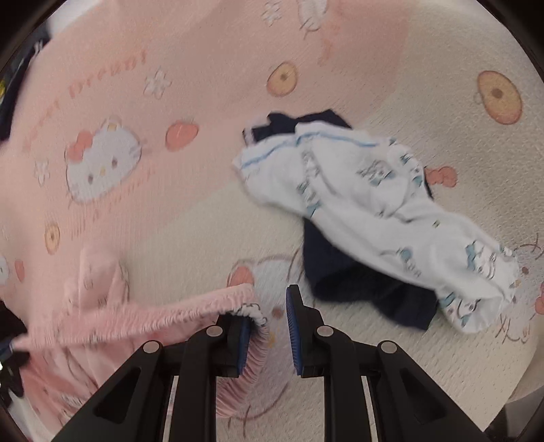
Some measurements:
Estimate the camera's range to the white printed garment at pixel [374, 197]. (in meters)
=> 0.155
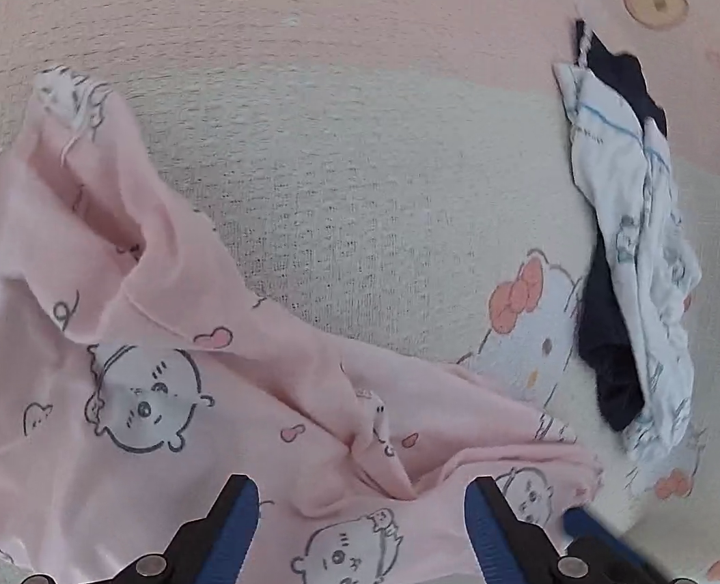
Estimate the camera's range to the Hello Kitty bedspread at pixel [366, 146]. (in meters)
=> 0.174
